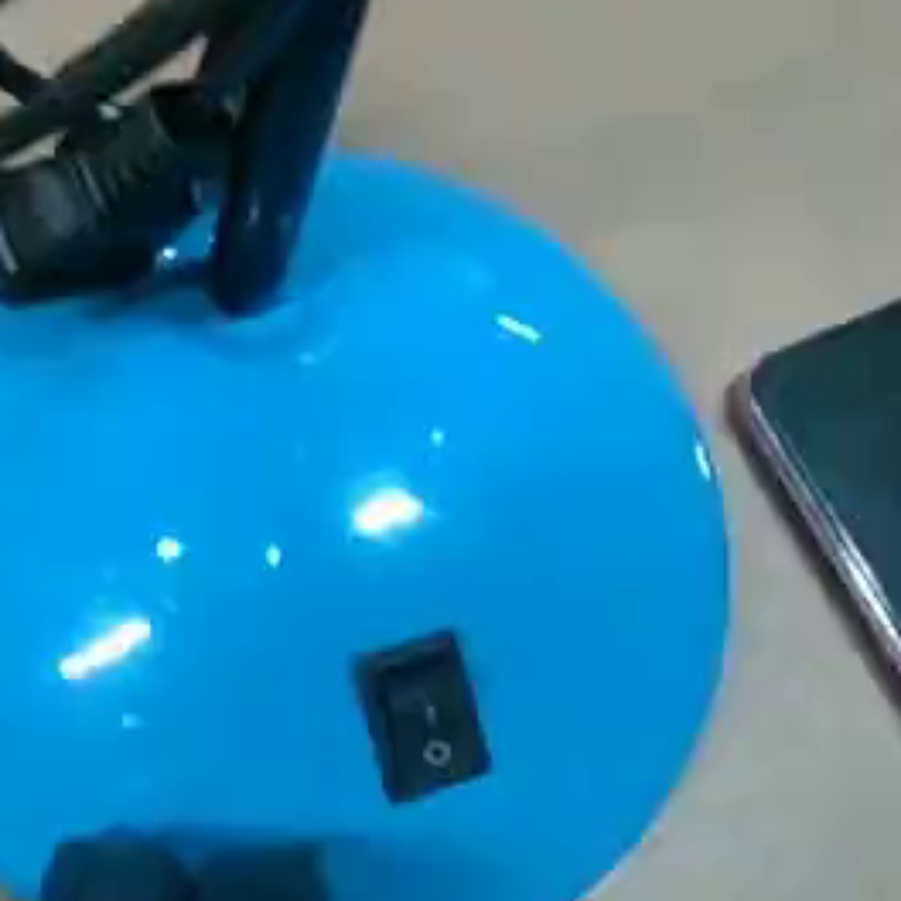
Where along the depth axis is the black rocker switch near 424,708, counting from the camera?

0.175 m

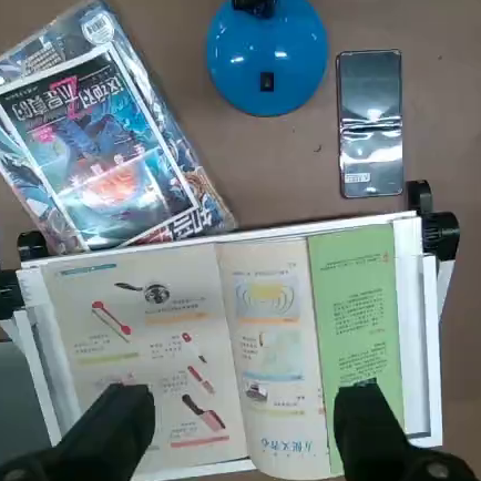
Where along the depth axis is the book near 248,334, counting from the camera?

0.408 m

